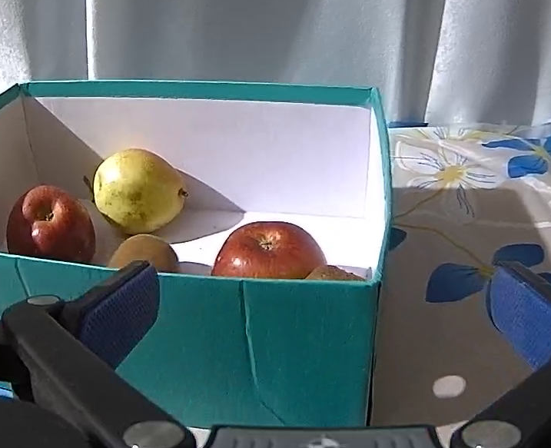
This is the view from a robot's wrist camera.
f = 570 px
Tell me how much more distant the spot at pixel (439, 399) is than the spot at pixel (246, 362). Report lengths in meters. Roughly is fine. Just the number.
=> 0.05
Estimate depth: the spot at pixel (230, 0). Report lengths in meters. Roughly is fine. Just the number.
=> 0.51
Could you estimate how far the spot at pixel (430, 268) is from the camera? Report lengths in meters. Roughly is fine. Just the number.
=> 0.39
